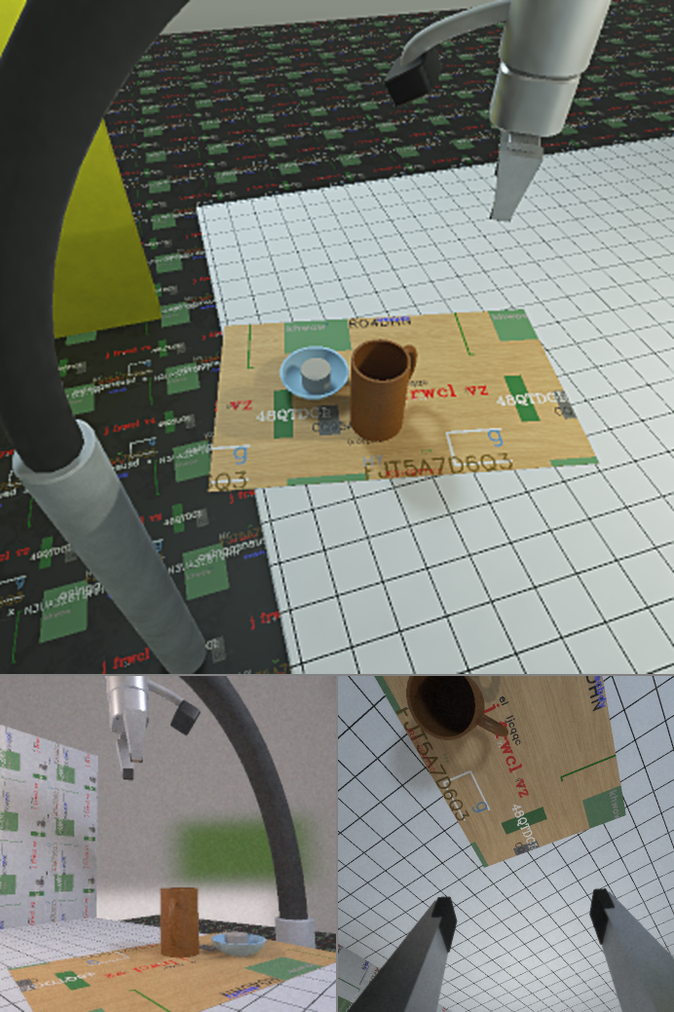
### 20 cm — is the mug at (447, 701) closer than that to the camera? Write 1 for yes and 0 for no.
0

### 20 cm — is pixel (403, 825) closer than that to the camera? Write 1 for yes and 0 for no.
0

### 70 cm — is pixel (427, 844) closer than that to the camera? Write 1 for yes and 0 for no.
1

